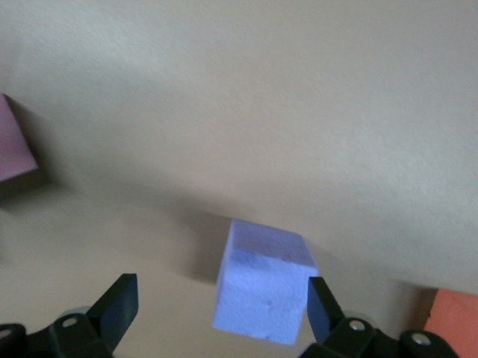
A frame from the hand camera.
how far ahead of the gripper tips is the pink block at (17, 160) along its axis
6.0 centimetres

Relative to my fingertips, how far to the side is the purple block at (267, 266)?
Right by 2.7 centimetres

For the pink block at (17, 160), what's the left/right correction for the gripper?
Left by 16.0 centimetres

